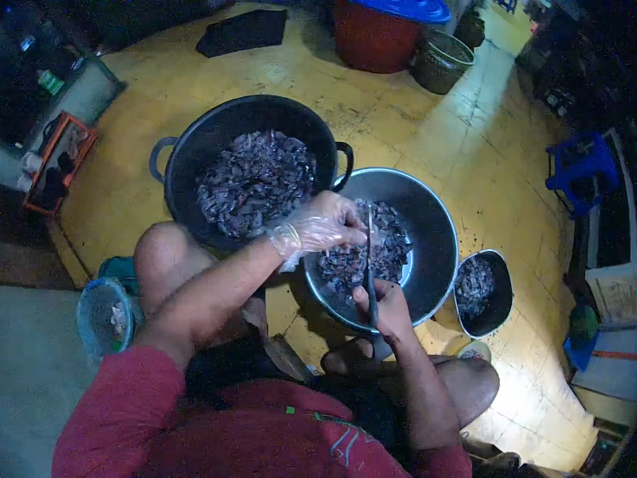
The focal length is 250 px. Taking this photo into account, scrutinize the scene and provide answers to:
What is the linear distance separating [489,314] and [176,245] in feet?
3.088

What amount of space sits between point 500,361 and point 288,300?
92.0 cm

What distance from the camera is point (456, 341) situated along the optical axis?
2.402 feet

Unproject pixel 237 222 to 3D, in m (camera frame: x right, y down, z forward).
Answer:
(-0.197, -0.041, 0.579)

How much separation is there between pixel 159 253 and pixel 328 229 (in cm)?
26.1

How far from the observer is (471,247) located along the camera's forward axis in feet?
2.618

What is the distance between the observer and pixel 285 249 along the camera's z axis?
0.314 metres

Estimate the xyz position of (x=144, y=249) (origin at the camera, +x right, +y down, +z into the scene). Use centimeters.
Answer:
(-28.1, 1.3, 32.4)

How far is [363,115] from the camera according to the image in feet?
2.928

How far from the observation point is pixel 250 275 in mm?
311

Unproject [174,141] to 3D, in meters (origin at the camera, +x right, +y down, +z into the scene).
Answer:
(-0.361, -0.258, 0.514)

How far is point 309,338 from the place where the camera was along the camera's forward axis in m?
0.715

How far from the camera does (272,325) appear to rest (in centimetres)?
73.2

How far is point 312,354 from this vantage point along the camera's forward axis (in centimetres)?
70.7

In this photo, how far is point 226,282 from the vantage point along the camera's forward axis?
0.295 m

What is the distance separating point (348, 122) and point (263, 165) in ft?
1.449
